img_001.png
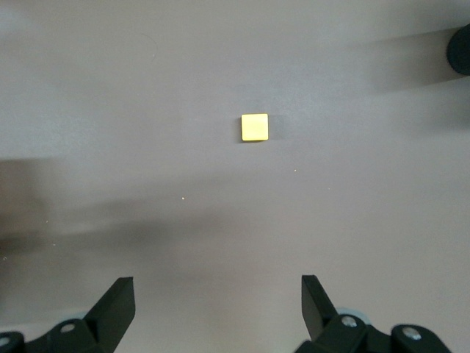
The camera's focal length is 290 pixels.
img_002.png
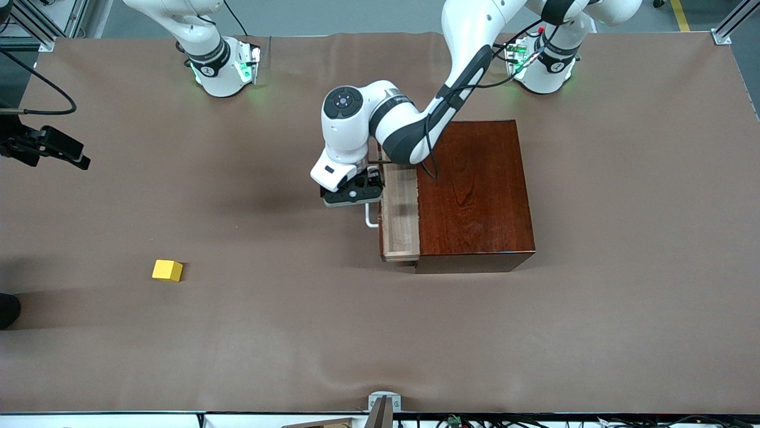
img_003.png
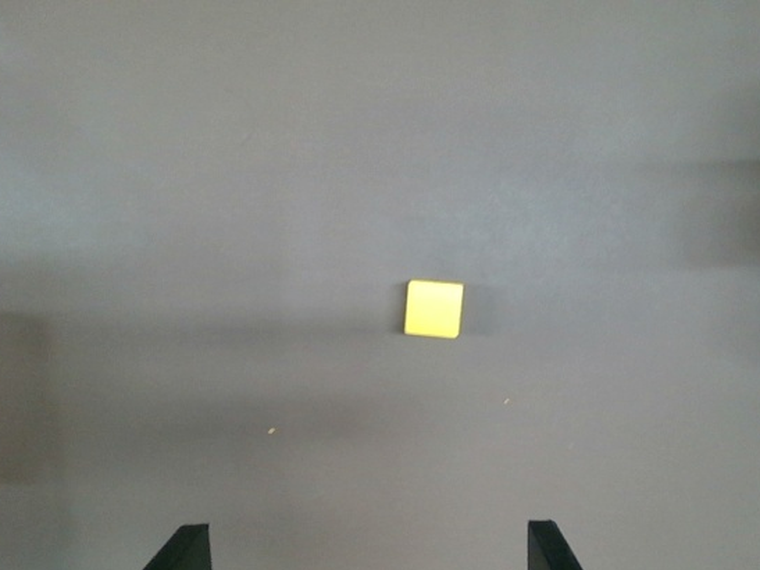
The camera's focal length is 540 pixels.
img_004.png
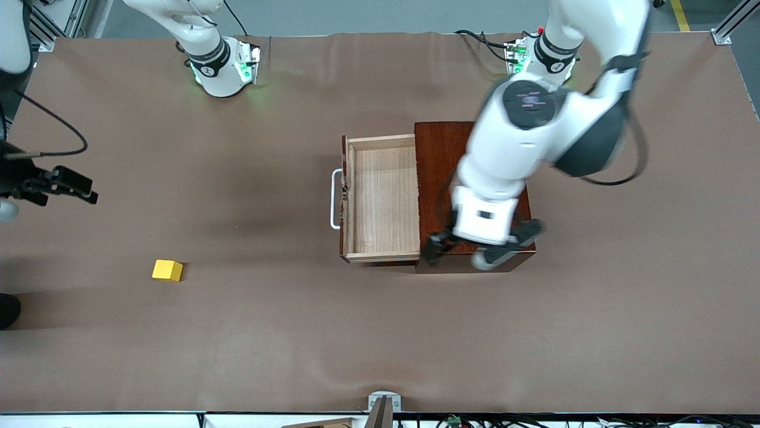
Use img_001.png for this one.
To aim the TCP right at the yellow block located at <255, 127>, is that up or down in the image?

Up

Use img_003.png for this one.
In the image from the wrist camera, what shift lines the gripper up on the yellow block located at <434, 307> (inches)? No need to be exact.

Right 2 inches, up 2 inches

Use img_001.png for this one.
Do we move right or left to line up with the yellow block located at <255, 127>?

Right

